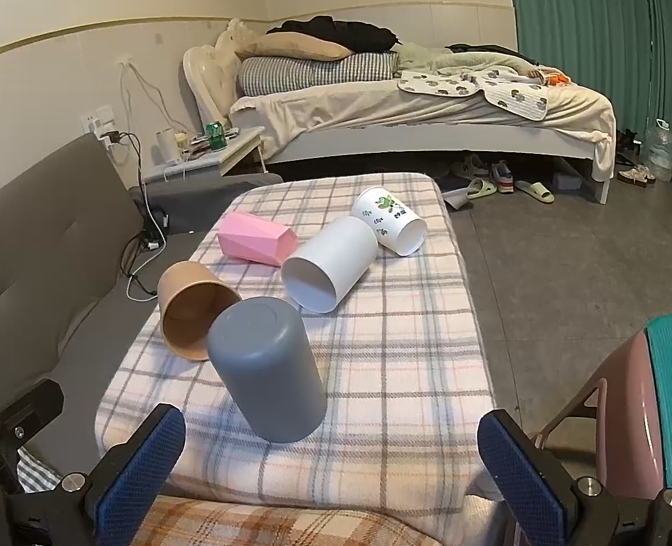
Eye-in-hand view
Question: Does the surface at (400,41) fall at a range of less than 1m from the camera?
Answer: no

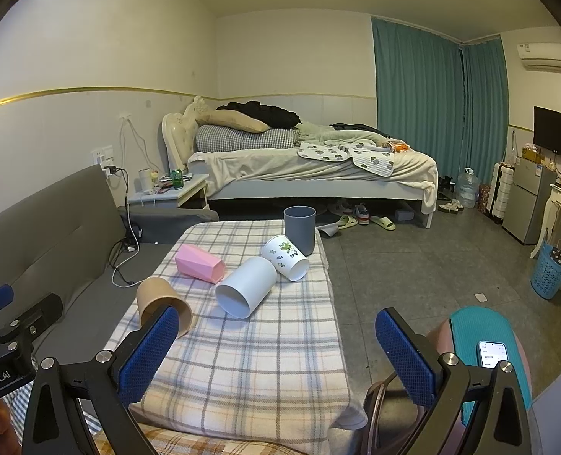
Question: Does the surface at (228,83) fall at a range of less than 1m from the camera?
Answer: no

